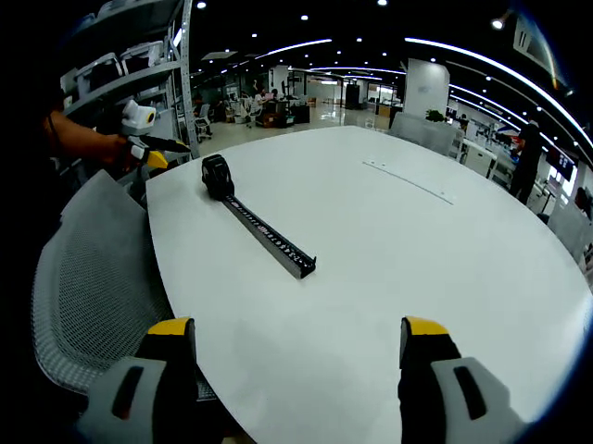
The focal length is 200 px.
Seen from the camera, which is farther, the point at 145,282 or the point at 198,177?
the point at 198,177

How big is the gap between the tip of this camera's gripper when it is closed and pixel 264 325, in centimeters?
9.1

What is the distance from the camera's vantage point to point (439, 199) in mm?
410

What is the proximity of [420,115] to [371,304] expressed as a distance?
18.400 ft

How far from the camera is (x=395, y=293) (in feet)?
0.722

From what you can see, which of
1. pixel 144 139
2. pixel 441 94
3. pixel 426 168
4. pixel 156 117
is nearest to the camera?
pixel 144 139

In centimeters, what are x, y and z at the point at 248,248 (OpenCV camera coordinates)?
(-7.5, 2.9, 28.3)

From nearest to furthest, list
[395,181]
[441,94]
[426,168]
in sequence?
[395,181], [426,168], [441,94]

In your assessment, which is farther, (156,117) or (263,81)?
(263,81)

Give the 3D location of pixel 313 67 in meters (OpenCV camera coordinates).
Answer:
(0.471, -5.342, 4.809)

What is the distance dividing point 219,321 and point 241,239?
13.8 cm

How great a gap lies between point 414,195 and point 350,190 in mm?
167

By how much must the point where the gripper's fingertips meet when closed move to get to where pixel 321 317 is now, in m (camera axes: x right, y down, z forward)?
(0.021, 0.037, 0.075)

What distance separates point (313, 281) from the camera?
9.42 inches

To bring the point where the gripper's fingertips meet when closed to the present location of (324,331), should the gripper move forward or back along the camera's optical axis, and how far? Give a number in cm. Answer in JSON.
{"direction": "forward", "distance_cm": 6.2}

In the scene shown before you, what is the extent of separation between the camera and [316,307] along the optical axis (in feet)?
0.691

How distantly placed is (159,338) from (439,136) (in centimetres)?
145.3

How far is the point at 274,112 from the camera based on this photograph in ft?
13.953

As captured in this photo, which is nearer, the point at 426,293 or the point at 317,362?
the point at 317,362

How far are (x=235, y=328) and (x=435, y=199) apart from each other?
0.504m

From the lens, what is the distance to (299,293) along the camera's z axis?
0.226m

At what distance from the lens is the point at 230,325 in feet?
0.624

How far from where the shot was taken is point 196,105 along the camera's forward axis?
3.573m

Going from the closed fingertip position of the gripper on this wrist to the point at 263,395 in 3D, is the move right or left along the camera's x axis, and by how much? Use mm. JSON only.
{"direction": "left", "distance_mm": 38}

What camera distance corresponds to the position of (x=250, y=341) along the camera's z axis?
17.7 centimetres

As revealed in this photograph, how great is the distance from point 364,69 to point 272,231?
7048 millimetres

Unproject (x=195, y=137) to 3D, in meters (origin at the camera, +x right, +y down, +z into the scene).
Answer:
(-0.613, -0.540, 0.944)
